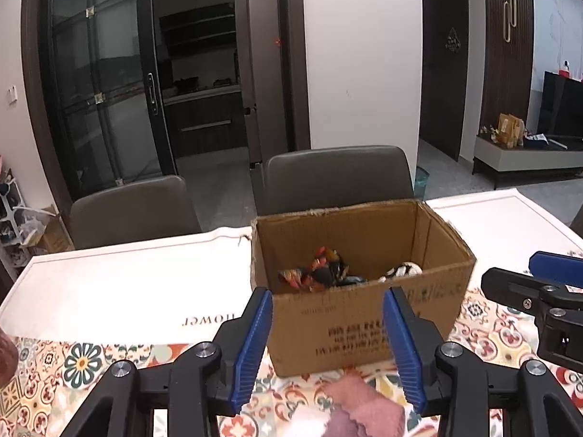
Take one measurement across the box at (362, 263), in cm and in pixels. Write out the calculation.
Actual size ≈ 20.4 cm
Opposite edges: (355, 205), (374, 361)
Size in pixels = √((374 - 355)² + (361 - 205)²) = 157 px
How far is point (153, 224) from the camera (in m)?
0.617
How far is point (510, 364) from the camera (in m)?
0.312
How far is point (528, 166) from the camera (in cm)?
222.5
